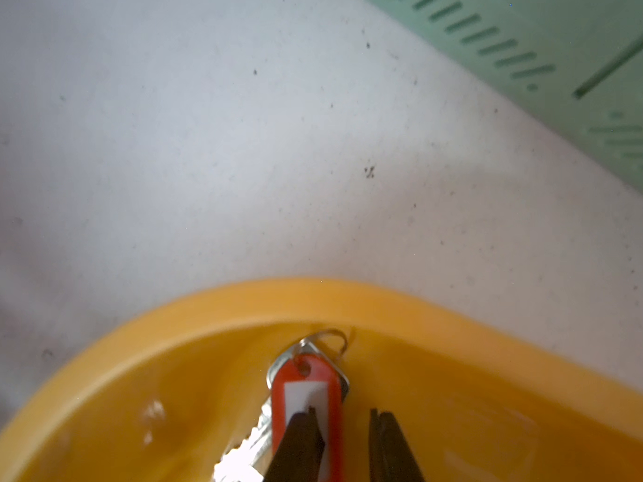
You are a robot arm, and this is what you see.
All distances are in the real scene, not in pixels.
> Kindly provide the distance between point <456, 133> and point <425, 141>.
0.011 m.
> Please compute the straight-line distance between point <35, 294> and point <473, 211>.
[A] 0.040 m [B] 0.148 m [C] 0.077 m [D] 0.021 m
[B]
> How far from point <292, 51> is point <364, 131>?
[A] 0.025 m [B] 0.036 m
[B]
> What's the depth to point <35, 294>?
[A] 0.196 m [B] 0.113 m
[B]
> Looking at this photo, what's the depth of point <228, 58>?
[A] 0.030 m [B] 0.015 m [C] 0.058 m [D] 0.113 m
[D]
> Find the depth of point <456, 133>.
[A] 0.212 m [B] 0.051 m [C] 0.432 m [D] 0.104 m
[D]
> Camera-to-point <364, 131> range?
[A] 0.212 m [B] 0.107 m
[B]
